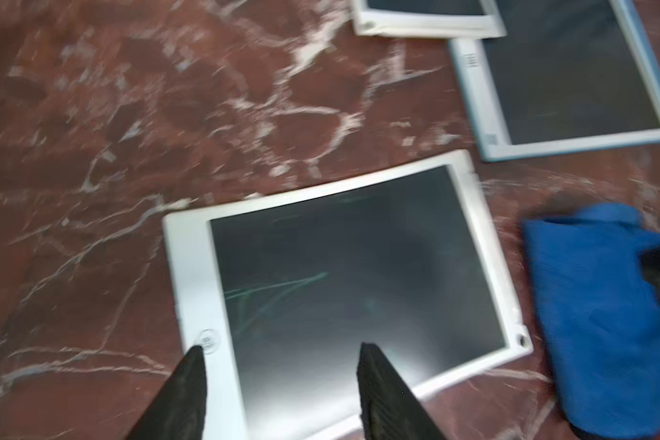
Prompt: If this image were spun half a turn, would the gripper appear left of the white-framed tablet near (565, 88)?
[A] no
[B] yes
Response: [A] no

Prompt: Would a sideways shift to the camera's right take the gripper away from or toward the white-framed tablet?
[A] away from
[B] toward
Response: [B] toward

